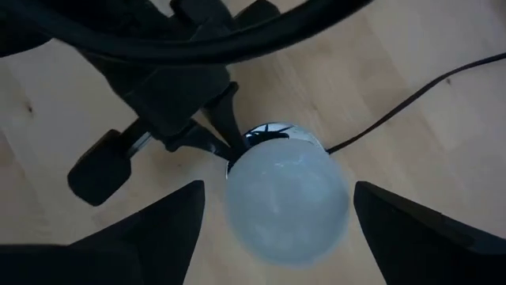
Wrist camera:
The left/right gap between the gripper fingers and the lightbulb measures 0.3 centimetres to the right.
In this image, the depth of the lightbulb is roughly 10.6 centimetres.
